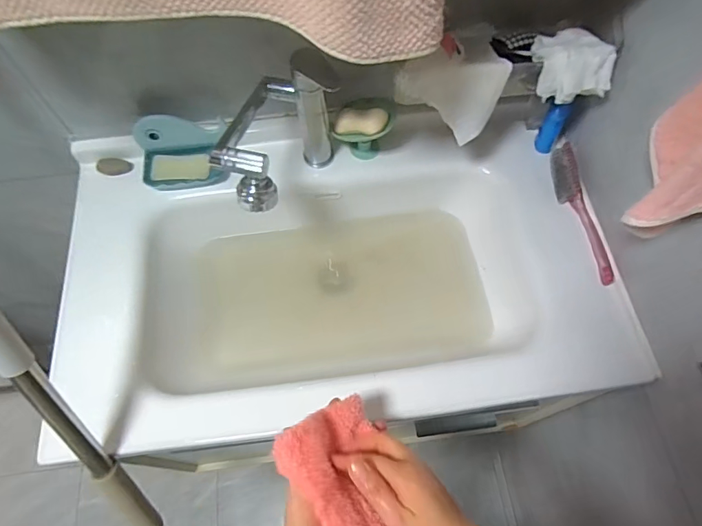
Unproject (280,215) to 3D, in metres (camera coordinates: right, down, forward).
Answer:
(-0.120, -0.080, 0.780)

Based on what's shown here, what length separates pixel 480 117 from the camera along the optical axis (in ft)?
2.002

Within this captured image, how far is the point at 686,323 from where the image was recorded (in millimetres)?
519

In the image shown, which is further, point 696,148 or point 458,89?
point 458,89

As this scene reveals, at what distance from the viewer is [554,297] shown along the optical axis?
66.9cm

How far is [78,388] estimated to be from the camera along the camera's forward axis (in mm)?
639

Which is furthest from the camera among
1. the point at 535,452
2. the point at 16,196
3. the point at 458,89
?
the point at 16,196

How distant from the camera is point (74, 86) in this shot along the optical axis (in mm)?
705

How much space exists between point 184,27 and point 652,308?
2.548 feet

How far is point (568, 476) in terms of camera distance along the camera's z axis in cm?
81.7

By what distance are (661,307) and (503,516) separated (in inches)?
35.42

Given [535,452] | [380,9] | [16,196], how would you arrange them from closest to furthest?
[380,9] → [535,452] → [16,196]

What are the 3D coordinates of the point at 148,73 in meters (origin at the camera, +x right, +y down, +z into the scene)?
(-0.317, -0.295, 0.728)

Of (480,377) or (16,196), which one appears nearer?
(480,377)

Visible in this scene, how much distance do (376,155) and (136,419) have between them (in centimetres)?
53.1

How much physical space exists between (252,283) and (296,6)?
0.468 meters

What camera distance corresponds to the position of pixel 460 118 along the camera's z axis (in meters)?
0.612

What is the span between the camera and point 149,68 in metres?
0.726

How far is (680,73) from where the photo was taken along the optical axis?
48.6 centimetres

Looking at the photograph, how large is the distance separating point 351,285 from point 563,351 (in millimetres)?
355

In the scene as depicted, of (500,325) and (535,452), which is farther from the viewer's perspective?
(535,452)

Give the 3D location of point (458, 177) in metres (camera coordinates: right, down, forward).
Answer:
(0.177, -0.138, 0.744)

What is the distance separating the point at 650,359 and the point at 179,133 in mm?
759
